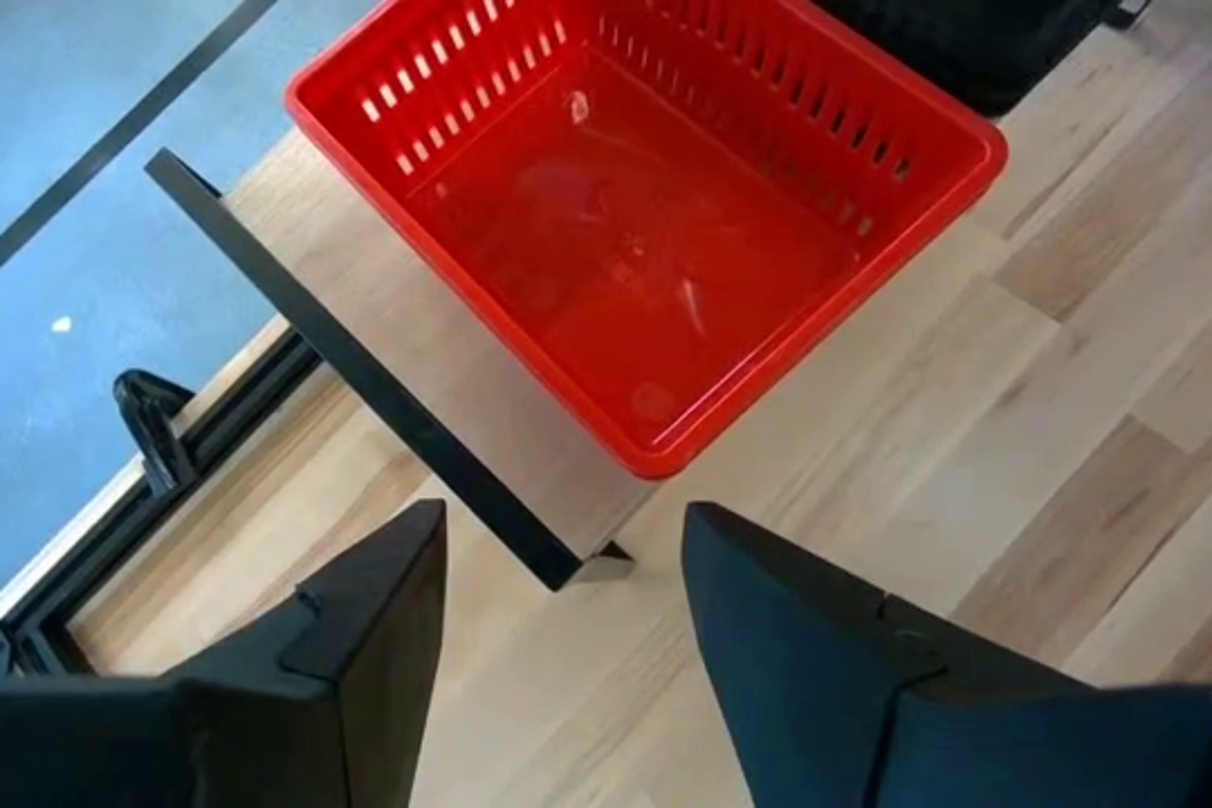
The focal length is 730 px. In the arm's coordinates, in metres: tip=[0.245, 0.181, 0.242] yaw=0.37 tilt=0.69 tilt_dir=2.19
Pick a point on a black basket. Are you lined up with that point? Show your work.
Black basket: pixel (984, 46)
Where the gripper would land if lowered vertically: (643, 614)
Offset right in the picture ≈ 0.099 m
Offset up in the picture ≈ 0.127 m
Picture right, in the arm's axes = (cos(yaw), sin(yaw)) = (cos(0.37), sin(0.37)) = (0.932, 0.362)
Picture up, in the arm's axes = (-sin(yaw), cos(yaw)) = (-0.362, 0.932)
Move = offset right · picture right + offset up · picture up = 0.099 · (0.932, 0.362) + 0.127 · (-0.362, 0.932) = (0.046, 0.154) m
Target = tip + move = (0.245, 0.181) + (0.046, 0.154) = (0.291, 0.335) m
Distance to move = √(0.046² + 0.154²) = 0.161 m
Lined up (within 0.02 m)? 0.161 ≥ 0.02, so no
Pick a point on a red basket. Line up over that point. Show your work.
Red basket: pixel (665, 169)
Where the gripper would land if lowered vertically: (643, 614)
Offset right in the picture ≈ 0.020 m
Offset up in the picture ≈ 0.134 m
Picture right, in the arm's axes = (cos(yaw), sin(yaw)) = (cos(0.37), sin(0.37)) = (0.932, 0.362)
Picture up, in the arm's axes = (-sin(yaw), cos(yaw)) = (-0.362, 0.932)
Move = offset right · picture right + offset up · picture up = 0.020 · (0.932, 0.362) + 0.134 · (-0.362, 0.932) = (-0.030, 0.132) m
Target = tip + move = (0.245, 0.181) + (-0.030, 0.132) = (0.215, 0.313) m
Distance to move = √((-0.030)² + 0.132²) = 0.135 m
Lined up before moving (within 0.02 m)? 0.135 ≥ 0.02, so no
